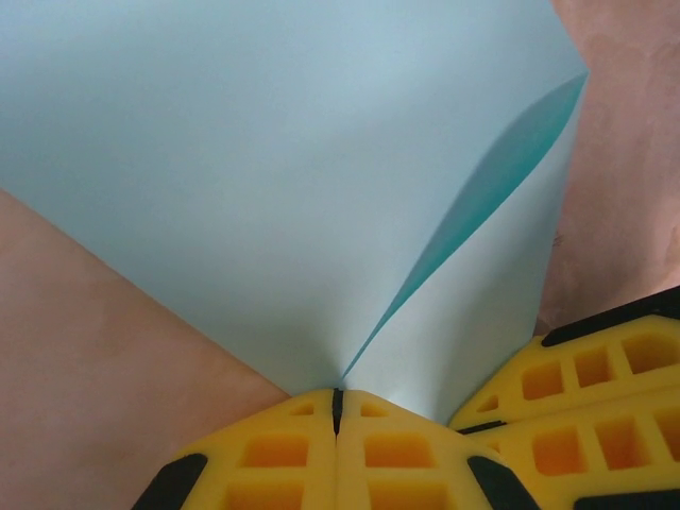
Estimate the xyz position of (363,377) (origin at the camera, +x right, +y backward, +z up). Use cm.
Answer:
(0.7, -9.5, -2.7)

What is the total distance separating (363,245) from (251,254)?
0.024 metres

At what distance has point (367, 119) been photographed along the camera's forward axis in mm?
80

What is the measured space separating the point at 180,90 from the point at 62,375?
0.159ft

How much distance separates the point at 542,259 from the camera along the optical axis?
4.55 inches

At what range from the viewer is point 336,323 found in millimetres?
88

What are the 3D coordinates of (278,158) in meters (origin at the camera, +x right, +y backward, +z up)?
(-0.010, -0.074, 0.018)

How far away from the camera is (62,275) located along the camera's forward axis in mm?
62

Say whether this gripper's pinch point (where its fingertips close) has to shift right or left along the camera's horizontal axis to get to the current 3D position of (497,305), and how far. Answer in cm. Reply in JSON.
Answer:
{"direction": "right", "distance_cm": 4.3}

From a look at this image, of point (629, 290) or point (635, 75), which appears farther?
point (629, 290)

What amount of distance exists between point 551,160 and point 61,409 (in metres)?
0.120

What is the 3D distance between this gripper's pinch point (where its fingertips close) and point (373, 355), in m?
0.015

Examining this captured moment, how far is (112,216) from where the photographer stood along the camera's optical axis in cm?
6.4

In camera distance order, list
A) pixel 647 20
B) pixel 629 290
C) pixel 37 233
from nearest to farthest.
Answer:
pixel 37 233
pixel 647 20
pixel 629 290

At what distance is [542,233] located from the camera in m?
0.113

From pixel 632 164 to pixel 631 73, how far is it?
2.6 centimetres

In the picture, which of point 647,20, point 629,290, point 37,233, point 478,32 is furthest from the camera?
point 629,290

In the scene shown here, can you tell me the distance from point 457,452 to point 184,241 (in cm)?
5.5

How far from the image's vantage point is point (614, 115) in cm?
11.5

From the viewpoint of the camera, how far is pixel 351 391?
3.47 inches

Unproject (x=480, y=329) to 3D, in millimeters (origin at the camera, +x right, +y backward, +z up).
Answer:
(39, -111, -19)

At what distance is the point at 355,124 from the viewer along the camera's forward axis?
79 millimetres

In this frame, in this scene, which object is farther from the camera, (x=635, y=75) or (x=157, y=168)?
(x=635, y=75)

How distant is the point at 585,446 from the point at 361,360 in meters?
0.048

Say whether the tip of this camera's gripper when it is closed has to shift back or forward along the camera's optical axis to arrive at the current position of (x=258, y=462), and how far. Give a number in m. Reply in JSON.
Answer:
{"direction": "back", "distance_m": 0.022}

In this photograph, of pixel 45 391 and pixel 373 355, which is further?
pixel 373 355

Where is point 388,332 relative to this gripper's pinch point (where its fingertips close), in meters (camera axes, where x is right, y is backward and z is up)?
(0.012, -0.002, 0.018)
